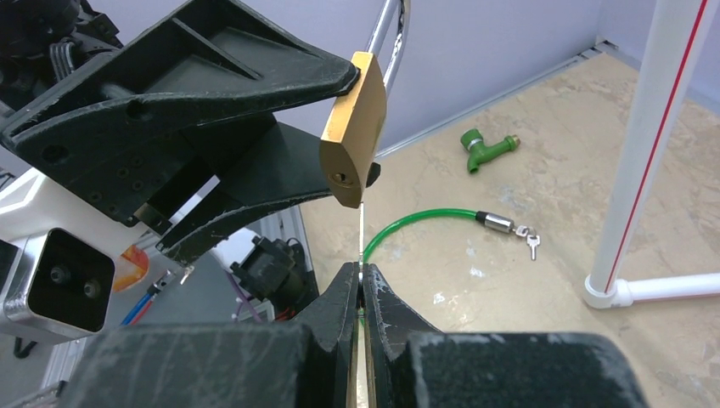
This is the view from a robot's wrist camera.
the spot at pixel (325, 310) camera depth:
9.1 centimeters
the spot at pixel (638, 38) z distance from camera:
69.5 centimeters
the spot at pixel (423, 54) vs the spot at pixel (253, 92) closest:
the spot at pixel (253, 92)
